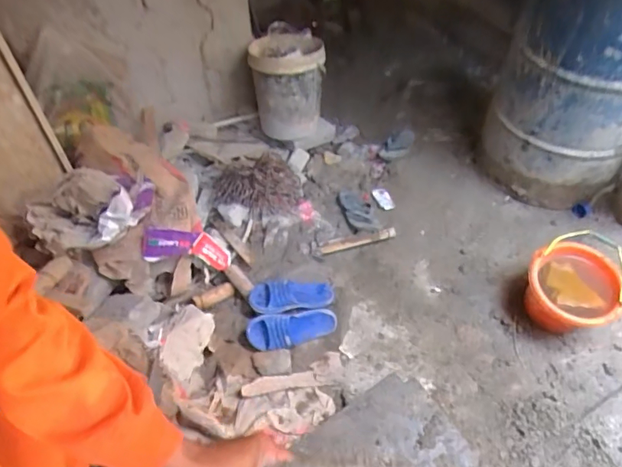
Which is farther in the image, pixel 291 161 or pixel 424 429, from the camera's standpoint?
pixel 291 161

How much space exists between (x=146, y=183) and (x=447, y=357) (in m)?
1.062

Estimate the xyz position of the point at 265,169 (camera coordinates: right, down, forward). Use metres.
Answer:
(-0.171, -0.242, 1.745)

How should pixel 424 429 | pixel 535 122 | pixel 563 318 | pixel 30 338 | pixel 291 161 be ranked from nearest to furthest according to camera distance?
pixel 30 338 → pixel 424 429 → pixel 563 318 → pixel 535 122 → pixel 291 161

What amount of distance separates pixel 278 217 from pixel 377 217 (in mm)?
372

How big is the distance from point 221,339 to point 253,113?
97.0 centimetres

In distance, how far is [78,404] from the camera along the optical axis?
0.364 meters

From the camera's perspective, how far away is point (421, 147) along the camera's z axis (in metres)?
2.003

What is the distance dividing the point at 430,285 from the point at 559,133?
0.658 m

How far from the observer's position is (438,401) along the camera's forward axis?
4.295ft

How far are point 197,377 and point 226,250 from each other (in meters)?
0.461

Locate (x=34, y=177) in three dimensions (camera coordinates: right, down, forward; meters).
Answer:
(-0.761, -0.152, 1.264)

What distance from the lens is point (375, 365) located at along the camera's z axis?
1.400 m

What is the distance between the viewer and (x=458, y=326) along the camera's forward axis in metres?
1.480

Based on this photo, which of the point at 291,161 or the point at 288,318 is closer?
the point at 288,318

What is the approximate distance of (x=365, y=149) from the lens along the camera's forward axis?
1980mm

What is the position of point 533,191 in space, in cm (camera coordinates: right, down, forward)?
(84.3, -15.8, 174.1)

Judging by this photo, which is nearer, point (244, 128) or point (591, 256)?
point (591, 256)

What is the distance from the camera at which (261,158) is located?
1856 millimetres

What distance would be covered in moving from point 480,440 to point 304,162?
3.799 ft

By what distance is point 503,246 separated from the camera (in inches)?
66.65

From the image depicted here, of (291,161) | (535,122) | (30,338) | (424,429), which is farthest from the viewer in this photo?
(291,161)

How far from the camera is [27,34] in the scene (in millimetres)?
1352
